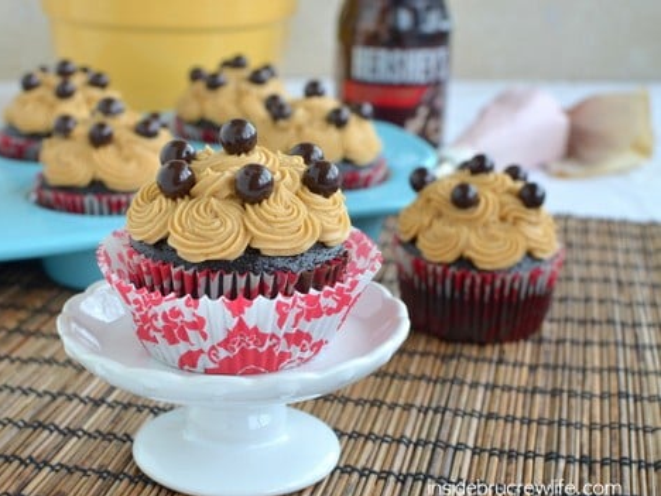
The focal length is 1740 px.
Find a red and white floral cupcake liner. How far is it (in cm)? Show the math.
Location: (236, 317)
Edge pixels: (134, 317), (346, 314)
Size in pixels = √((346 - 134)² + (317 - 314)²) = 212 px
Physical size ≈ 6.7 cm
Distance = focal length × physical size / size in pixels = 1740 × 6.7 / 212 = 55.0 cm
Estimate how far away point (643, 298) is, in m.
0.727
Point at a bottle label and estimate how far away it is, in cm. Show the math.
Location: (401, 85)
Edge pixels: (350, 61), (444, 106)
Size in pixels = √((444 - 350)² + (106 - 61)²) = 104 px
Physical size ≈ 5.5 cm
Distance = focal length × physical size / size in pixels = 1740 × 5.5 / 104 = 92.0 cm
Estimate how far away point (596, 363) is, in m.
0.655
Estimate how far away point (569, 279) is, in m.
0.753
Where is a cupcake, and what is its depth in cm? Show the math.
Location: (239, 256)
Edge pixels: (103, 270), (372, 242)
Size in pixels = √((372 - 103)² + (270 - 242)²) = 270 px
Physical size ≈ 8.5 cm
Distance = focal length × physical size / size in pixels = 1740 × 8.5 / 270 = 54.8 cm
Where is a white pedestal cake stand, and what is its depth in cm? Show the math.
Location: (232, 409)
Edge pixels: (65, 349), (387, 361)
Size in pixels = √((387 - 65)² + (361 - 349)²) = 322 px
Physical size ≈ 10.5 cm
Distance = focal length × physical size / size in pixels = 1740 × 10.5 / 322 = 56.7 cm
